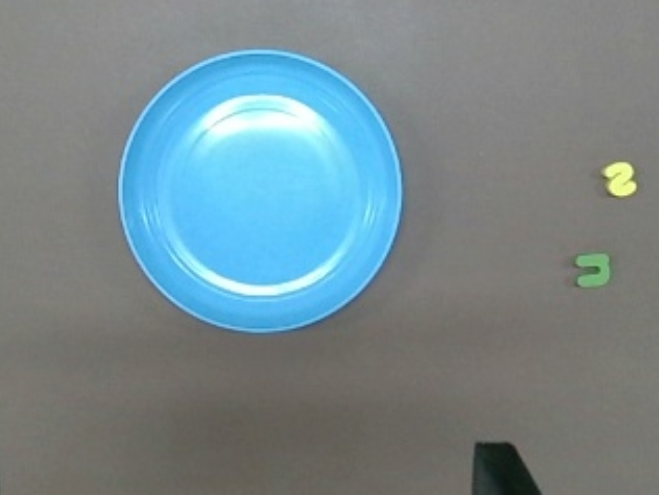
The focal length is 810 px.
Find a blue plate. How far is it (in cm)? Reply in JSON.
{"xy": [262, 177], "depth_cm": 58.1}
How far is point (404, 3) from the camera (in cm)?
58.5
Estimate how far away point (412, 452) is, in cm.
58.9
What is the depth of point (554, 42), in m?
0.584
